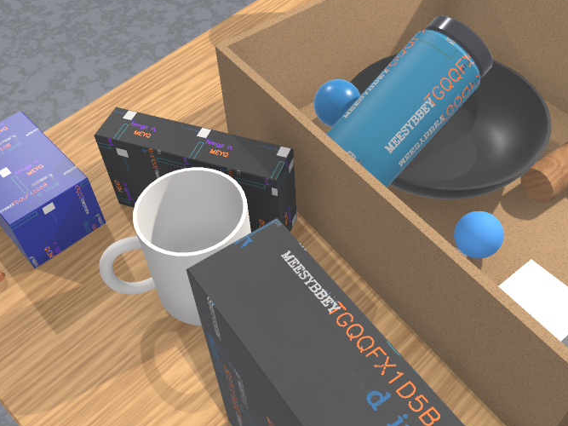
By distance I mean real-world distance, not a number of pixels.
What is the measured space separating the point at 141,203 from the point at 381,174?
18.7 cm

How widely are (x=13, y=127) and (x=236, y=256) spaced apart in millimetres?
373

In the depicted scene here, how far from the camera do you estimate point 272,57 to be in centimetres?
63.1

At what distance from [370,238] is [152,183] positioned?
17.6 cm

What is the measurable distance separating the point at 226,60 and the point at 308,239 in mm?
176

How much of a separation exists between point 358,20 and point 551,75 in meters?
0.202

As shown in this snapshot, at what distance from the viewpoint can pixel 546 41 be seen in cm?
65.8

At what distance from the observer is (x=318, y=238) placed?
23.56 inches

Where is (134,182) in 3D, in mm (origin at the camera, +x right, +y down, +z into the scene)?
(-135, -27, 597)

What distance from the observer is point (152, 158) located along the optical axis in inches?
21.97

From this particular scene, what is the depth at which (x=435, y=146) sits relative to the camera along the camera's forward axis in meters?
0.655

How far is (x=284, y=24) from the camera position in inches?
24.18

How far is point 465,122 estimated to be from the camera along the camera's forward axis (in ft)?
2.206

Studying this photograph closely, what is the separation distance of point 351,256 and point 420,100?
0.143 meters

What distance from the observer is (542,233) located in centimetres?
58.7

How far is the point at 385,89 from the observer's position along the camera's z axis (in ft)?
1.705

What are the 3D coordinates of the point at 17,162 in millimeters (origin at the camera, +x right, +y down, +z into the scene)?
(-239, -45, 588)

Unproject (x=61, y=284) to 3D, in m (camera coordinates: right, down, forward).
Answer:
(-0.196, 0.063, 0.579)
